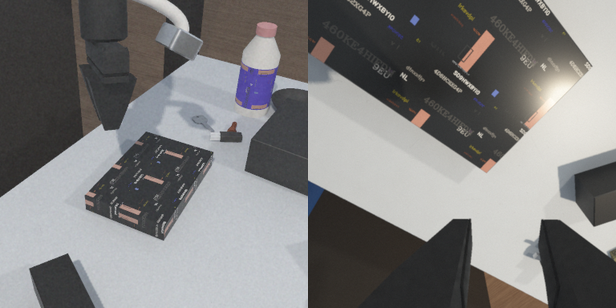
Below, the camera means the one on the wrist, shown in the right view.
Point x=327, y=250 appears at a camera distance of 0.590 metres.
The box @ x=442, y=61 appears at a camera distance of 0.146 metres.
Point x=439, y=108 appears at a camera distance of 0.160 metres.
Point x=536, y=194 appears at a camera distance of 0.238 metres.
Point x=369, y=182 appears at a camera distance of 0.212 metres.
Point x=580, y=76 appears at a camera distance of 0.157 metres.
